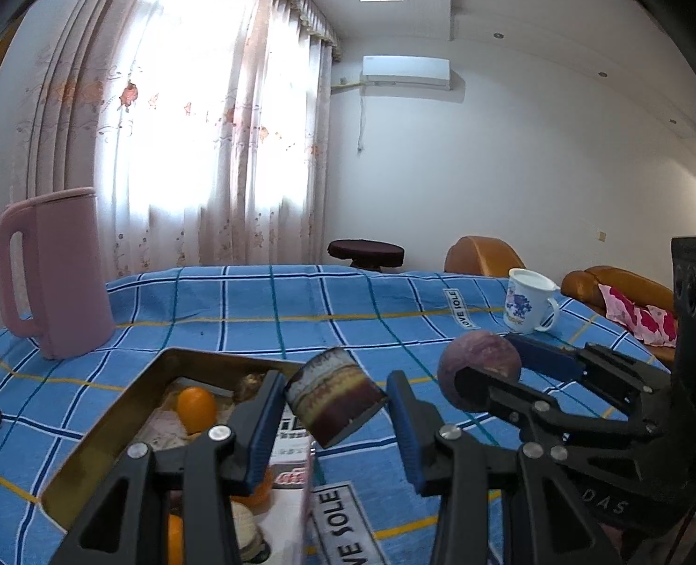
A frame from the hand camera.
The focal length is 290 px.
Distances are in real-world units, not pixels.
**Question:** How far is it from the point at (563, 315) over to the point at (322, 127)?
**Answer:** 2.391 m.

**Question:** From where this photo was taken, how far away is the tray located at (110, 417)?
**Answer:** 0.130 m.

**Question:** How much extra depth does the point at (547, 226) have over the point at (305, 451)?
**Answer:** 1.992 m.

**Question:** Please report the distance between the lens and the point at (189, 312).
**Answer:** 0.370 m.

